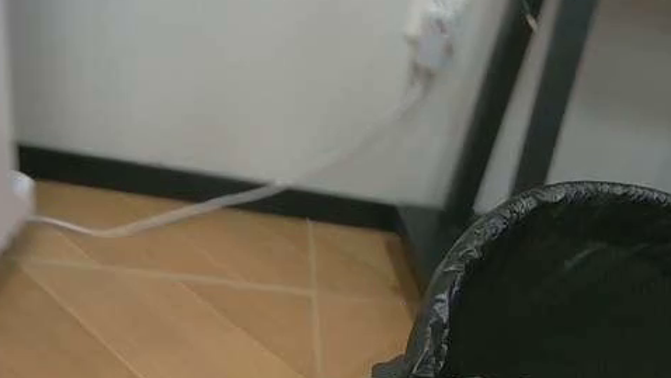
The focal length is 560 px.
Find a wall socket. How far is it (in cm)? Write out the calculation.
Position in the image: (435, 2)
Edge pixels: (410, 8), (458, 23)
Apparent size = √((458 - 410)² + (23 - 8)²) = 50 px
True size ≈ 8.0 cm
Distance = focal length × true size / apparent size = 560 × 8.0 / 50 = 89.6 cm
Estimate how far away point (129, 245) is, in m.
0.822
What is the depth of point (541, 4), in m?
0.760
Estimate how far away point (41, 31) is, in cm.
80.9
